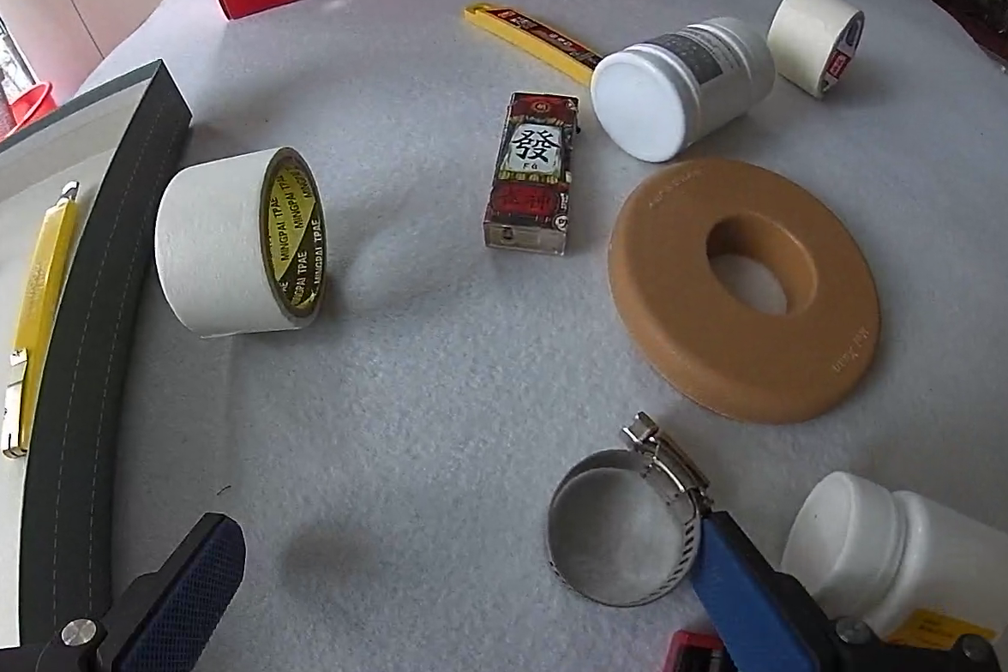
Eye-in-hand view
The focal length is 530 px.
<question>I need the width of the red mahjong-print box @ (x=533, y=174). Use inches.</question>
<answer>0.9 in</answer>
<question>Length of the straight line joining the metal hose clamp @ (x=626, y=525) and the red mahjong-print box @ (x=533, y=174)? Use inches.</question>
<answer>4.0 in</answer>
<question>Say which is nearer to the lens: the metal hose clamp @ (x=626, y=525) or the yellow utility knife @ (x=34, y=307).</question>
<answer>the metal hose clamp</answer>
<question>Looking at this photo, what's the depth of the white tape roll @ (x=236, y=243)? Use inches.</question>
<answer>4.3 in</answer>
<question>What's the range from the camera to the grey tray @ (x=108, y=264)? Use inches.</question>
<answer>5.4 in</answer>
